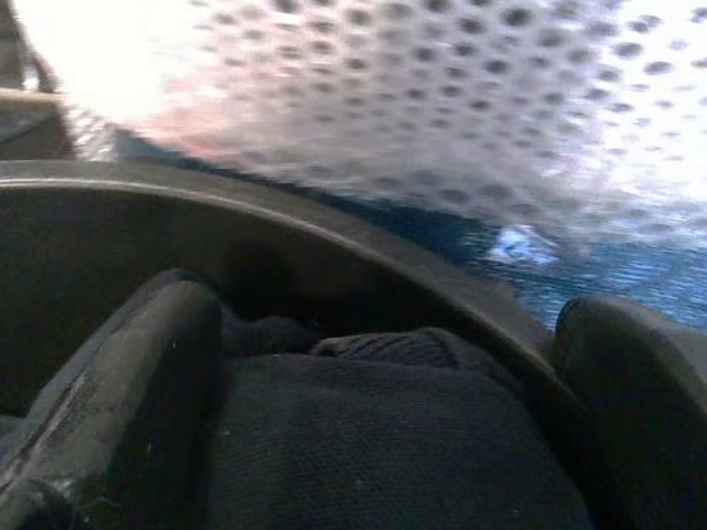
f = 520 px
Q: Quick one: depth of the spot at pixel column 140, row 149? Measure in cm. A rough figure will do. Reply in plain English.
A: The spot at pixel column 140, row 149 sits 14 cm from the camera.
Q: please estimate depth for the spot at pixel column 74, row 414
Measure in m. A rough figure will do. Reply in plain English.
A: Relative to the camera, the spot at pixel column 74, row 414 sits at a depth of 0.06 m.
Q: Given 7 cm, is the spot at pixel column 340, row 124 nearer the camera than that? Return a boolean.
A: False
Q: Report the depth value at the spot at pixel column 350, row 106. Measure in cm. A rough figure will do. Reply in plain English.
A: The spot at pixel column 350, row 106 lies at roughly 12 cm from the camera.
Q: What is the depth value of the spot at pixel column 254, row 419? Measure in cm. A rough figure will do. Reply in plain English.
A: The spot at pixel column 254, row 419 is at a depth of 9 cm.
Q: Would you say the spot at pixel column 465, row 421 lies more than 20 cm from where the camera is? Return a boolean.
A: False
